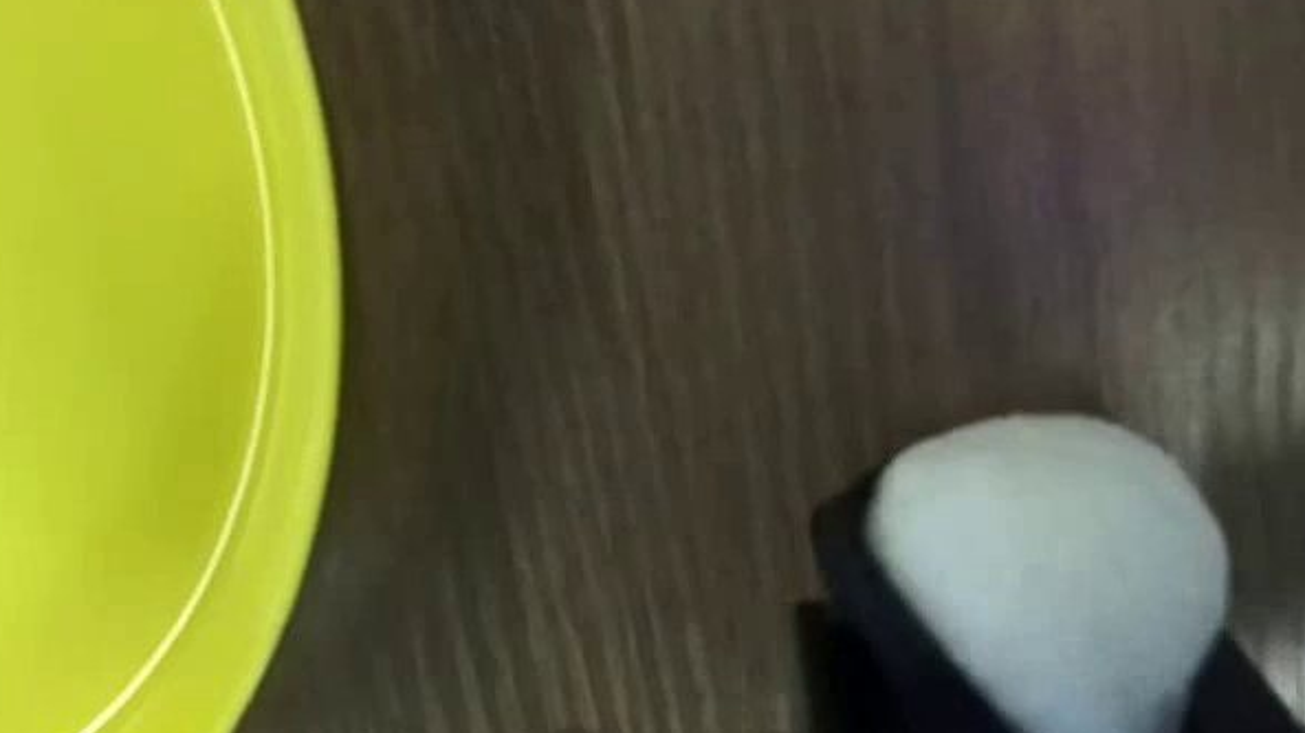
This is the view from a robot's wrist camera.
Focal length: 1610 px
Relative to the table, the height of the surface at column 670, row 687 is zero inches.
